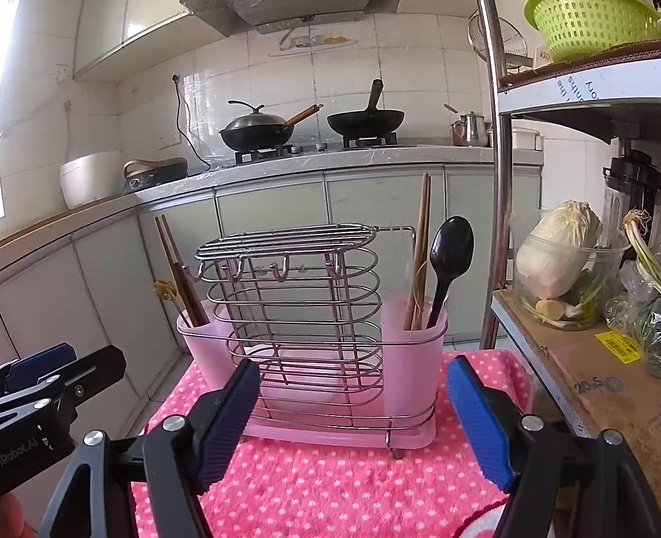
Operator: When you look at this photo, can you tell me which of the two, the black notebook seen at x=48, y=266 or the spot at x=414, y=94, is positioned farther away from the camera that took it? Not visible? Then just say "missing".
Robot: missing
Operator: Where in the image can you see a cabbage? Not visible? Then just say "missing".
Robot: x=557, y=254
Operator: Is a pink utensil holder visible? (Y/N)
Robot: Y
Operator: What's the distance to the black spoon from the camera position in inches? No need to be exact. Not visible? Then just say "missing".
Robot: 10 inches
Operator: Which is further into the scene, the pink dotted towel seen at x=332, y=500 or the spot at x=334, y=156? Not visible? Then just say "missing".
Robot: The spot at x=334, y=156
